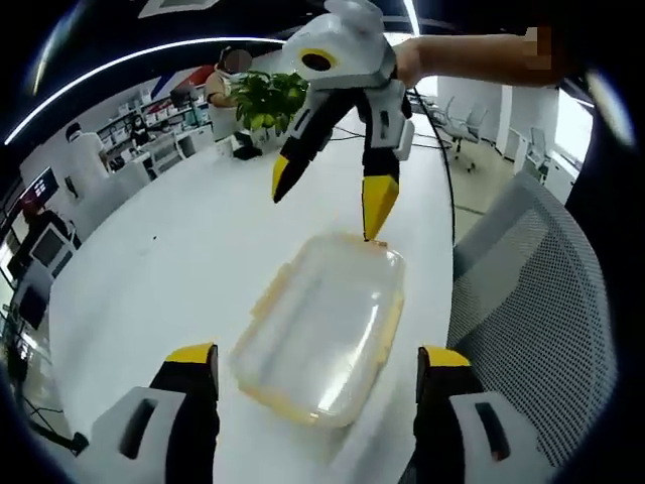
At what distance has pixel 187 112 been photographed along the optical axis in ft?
10.258

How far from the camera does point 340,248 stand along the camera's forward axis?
0.315 m

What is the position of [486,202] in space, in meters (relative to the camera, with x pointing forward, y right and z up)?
(1.801, 1.853, 0.522)

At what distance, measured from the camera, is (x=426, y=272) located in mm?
269

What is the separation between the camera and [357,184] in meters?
0.461

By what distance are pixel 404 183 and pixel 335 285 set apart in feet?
1.069

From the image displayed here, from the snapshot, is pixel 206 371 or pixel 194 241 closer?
pixel 206 371

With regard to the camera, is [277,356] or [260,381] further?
[277,356]

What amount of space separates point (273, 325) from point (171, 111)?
5866 millimetres

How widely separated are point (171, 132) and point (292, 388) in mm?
3462

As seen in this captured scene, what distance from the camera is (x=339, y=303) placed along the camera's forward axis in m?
0.250

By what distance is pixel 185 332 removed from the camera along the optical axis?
228mm

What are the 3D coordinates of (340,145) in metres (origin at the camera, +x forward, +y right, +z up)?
(0.686, 0.071, 0.362)

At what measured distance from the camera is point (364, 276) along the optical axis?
275 millimetres

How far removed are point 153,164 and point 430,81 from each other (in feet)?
17.555

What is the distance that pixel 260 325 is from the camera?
235 millimetres

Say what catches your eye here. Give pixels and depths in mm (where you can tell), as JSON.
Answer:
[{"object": "white worktop", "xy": [171, 272], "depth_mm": 309}, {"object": "clear plastic food container", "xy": [320, 338]}, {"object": "grey mesh office chair", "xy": [534, 303]}]
